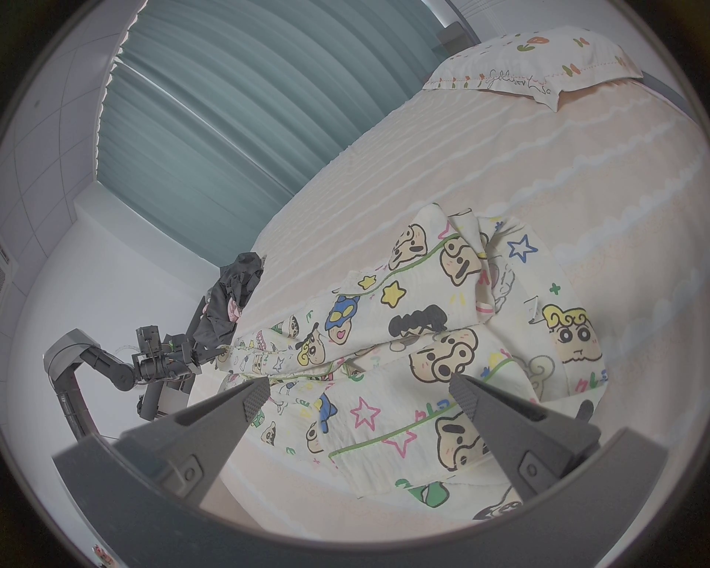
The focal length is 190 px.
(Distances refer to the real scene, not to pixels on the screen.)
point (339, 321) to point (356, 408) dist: 3 inches
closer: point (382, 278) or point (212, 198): Point (382, 278)
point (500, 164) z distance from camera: 7 inches
